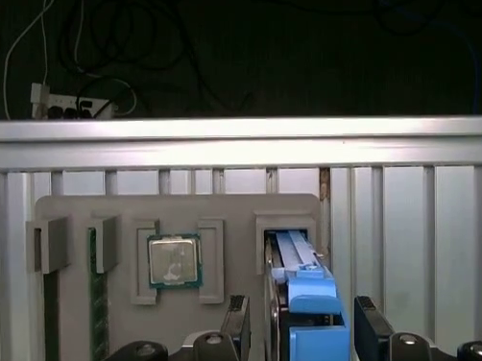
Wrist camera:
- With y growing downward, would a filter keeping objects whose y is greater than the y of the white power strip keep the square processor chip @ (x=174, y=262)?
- Yes.
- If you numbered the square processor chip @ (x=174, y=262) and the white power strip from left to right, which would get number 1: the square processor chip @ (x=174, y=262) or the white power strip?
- The white power strip.
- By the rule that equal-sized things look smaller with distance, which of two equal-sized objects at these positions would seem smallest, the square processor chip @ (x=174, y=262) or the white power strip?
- The white power strip.
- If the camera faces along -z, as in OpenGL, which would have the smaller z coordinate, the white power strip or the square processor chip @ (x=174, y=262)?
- The white power strip.
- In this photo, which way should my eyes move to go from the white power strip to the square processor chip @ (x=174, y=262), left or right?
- Right.
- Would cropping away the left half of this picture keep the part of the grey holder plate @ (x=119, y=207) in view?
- No.
